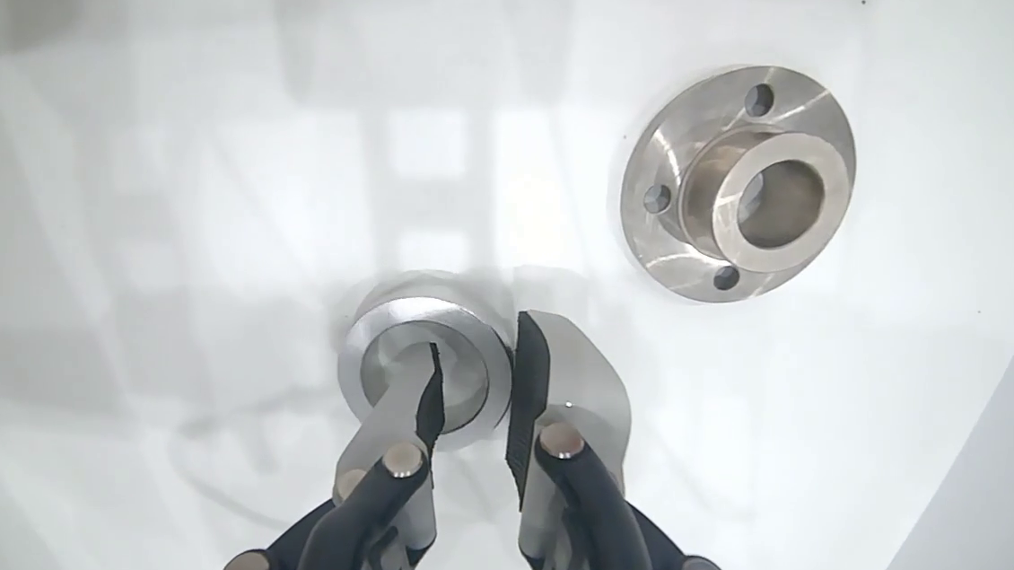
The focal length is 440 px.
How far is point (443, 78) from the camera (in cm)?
10.5
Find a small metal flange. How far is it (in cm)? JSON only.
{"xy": [739, 178], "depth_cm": 9.2}
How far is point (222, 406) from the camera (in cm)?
14.8
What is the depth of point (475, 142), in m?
0.111
